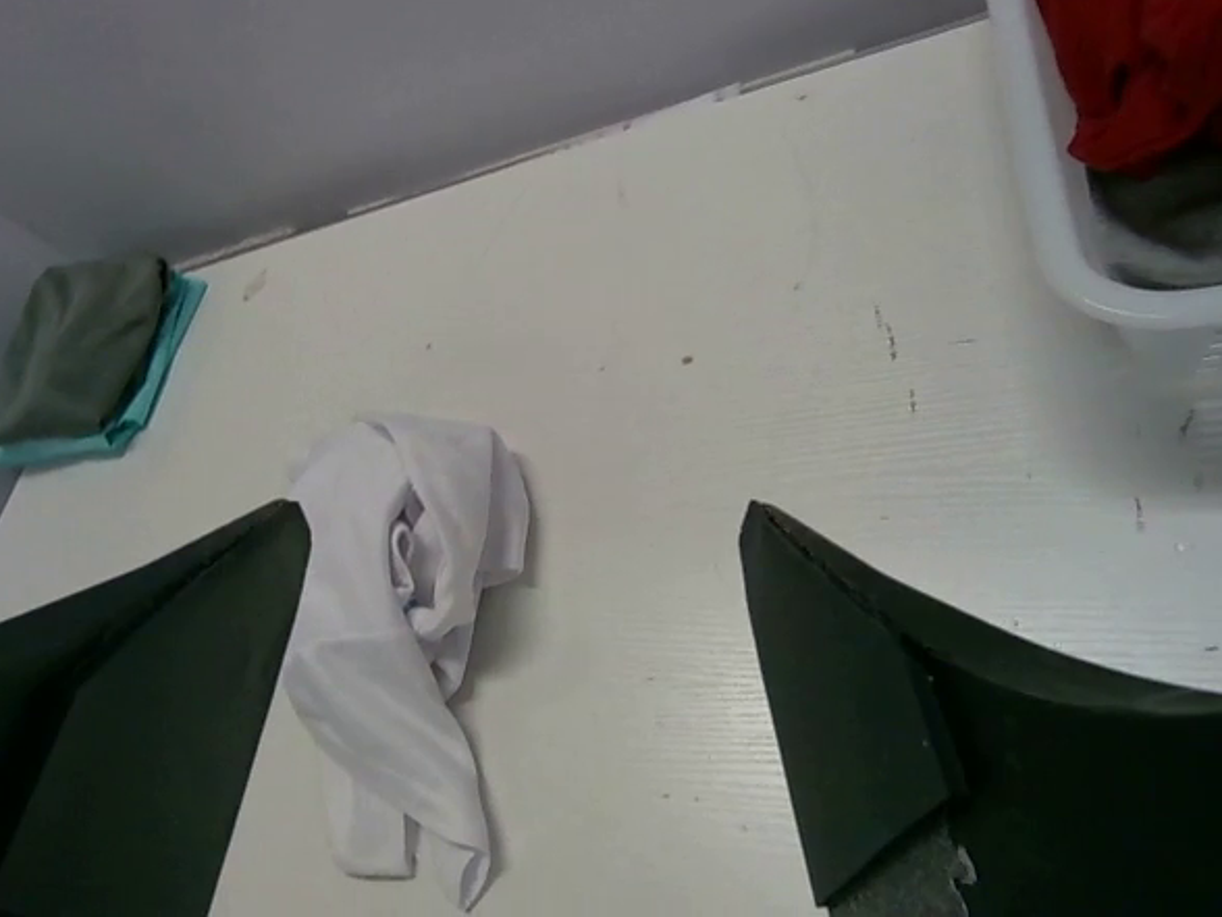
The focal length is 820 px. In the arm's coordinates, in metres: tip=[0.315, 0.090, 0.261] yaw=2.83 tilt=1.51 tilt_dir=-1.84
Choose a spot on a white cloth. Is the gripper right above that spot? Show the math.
White cloth: pixel (416, 502)
Going straight down, the gripper lands at: (837, 780)
Error right in the image ≈ -0.181 m
Error up in the image ≈ 0.145 m
Image right, in the arm's axes = (cos(yaw), sin(yaw)) = (cos(2.83), sin(2.83)) = (-0.952, 0.307)
Image up, in the arm's axes = (-sin(yaw), cos(yaw)) = (-0.307, -0.952)
Move = error right × image right + error up × image up = -0.181 × (-0.952, 0.307) + 0.145 × (-0.307, -0.952) = (0.128, -0.194) m
Target = tip + move = (0.315, 0.090) + (0.128, -0.194) = (0.443, -0.104) m
Distance to move = √(0.128² + (-0.194)²) = 0.232 m
Lined up (within 0.02 m)? 0.232 ≥ 0.02, so no
